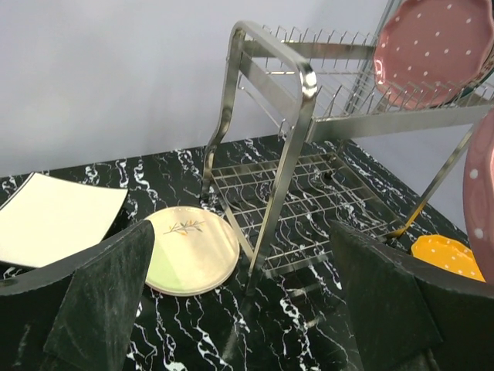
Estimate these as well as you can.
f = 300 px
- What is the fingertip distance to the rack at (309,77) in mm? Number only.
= 215
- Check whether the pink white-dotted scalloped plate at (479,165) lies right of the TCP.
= yep
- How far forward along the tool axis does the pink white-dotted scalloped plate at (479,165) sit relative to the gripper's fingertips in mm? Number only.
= 59
